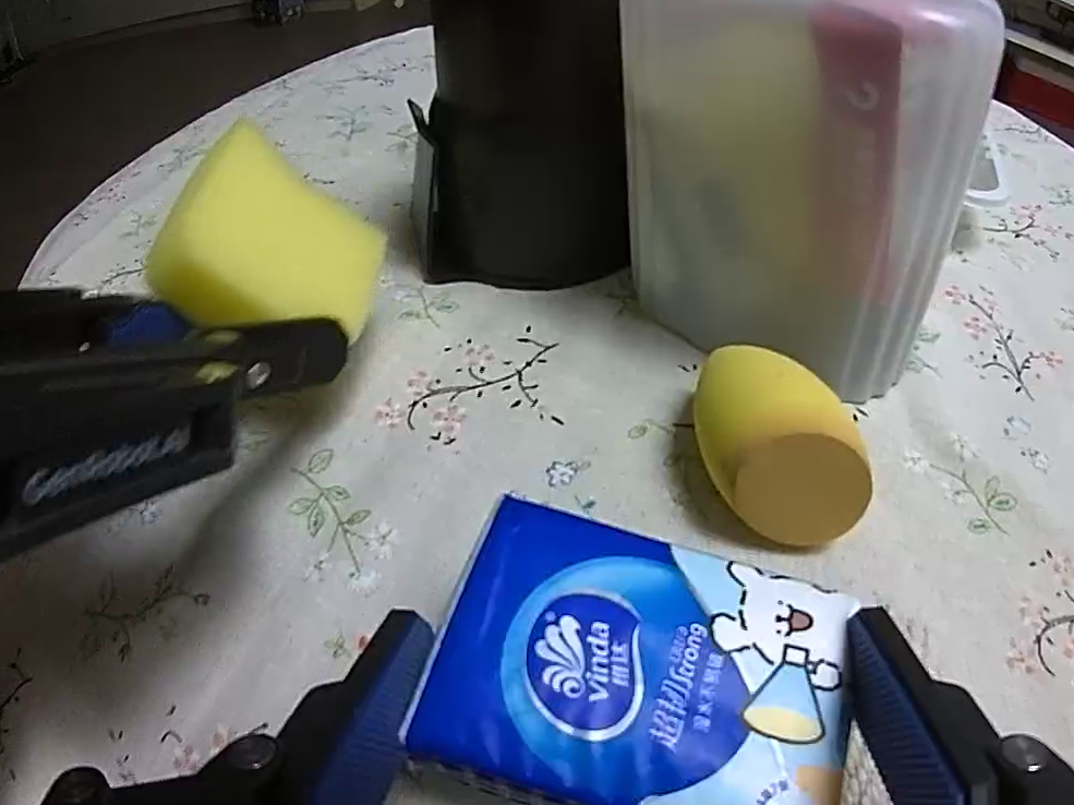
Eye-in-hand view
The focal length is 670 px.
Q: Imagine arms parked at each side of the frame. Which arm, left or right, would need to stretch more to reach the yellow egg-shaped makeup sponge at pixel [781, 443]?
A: left
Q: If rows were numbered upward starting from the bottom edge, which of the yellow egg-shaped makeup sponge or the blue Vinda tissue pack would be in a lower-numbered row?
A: the blue Vinda tissue pack
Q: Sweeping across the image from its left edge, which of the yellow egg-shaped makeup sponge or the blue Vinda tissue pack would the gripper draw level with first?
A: the blue Vinda tissue pack
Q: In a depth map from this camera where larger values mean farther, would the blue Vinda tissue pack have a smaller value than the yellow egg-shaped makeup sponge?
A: yes
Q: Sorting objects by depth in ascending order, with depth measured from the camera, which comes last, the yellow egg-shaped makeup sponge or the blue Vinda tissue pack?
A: the yellow egg-shaped makeup sponge
